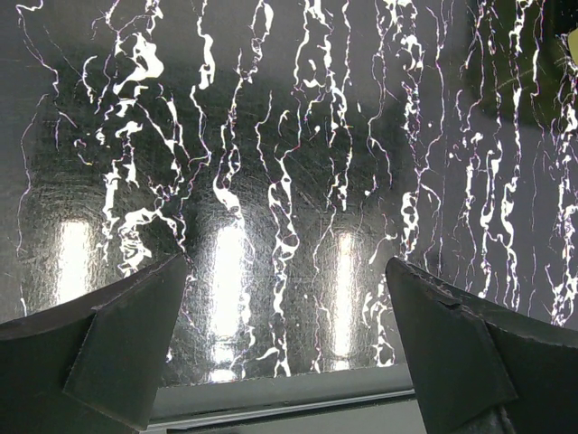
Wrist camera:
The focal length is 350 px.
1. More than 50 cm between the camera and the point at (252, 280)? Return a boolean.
False
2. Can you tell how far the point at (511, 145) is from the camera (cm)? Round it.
Around 48 cm.
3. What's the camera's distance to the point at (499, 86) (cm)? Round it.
Around 48 cm.
